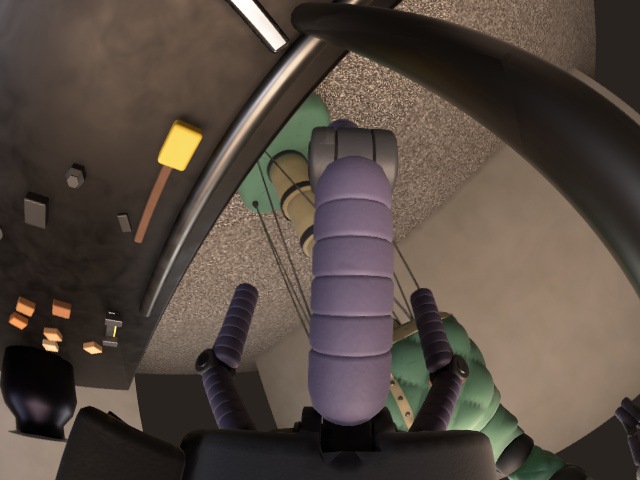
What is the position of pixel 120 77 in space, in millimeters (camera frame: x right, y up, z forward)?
(-212, 173, 190)

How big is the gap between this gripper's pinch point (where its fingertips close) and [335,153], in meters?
0.088

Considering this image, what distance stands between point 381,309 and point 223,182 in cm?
36.0

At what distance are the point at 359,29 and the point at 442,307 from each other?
215.7 cm

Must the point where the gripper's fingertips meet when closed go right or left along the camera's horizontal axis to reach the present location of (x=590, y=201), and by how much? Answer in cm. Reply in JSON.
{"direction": "right", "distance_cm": 7.0}

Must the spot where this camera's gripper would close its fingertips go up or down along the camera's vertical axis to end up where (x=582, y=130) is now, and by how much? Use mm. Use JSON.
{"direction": "up", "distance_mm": 37}

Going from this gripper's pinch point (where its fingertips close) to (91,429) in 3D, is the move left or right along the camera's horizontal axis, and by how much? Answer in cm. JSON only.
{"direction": "left", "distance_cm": 4.7}

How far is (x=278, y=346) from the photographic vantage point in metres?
3.147

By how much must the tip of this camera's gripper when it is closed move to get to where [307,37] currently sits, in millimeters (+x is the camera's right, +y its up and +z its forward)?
(-22, 221, 95)

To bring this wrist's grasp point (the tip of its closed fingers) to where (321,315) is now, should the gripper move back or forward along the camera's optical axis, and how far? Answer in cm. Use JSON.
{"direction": "back", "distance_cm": 9.1}

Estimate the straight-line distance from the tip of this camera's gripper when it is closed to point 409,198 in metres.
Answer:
1.922

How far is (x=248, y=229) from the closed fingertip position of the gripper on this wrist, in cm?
148.1

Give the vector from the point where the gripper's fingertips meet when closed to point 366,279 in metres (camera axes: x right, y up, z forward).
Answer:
(-0.002, 0.001, -0.093)

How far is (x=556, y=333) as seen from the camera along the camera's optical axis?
1.259 meters

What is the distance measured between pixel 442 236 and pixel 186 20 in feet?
7.321

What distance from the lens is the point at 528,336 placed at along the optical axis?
140.5 cm

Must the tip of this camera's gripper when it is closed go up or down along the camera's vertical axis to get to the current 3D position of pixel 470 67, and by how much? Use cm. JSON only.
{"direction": "up", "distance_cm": 7.1}

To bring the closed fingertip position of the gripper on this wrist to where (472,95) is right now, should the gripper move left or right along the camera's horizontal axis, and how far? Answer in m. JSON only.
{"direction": "right", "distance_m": 0.049}

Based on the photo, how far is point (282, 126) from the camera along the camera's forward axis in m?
0.325

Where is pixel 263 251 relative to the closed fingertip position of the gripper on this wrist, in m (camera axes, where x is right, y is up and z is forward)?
(-0.385, -0.070, 1.620)
